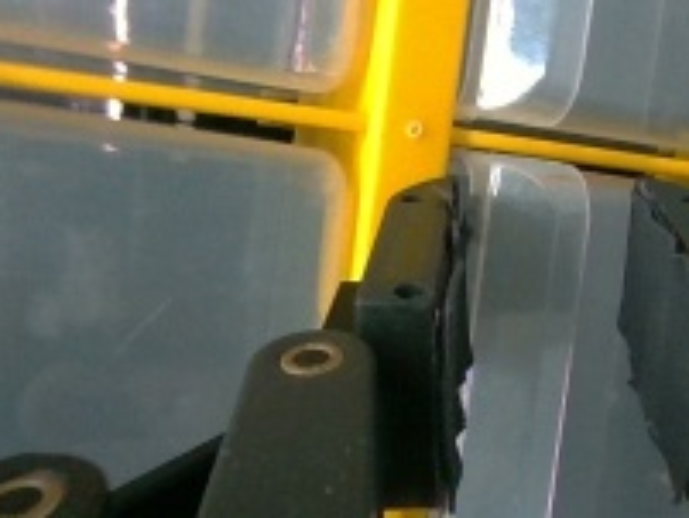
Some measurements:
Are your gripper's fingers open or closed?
Open
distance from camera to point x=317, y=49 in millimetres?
103 millimetres.
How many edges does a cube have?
A cube has twelve edges.
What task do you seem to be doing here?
I seem to be reaching toward clear plastic panels or bins held in a yellow frame.
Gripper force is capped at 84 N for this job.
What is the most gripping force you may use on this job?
84 N
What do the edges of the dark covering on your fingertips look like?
Ragged and torn
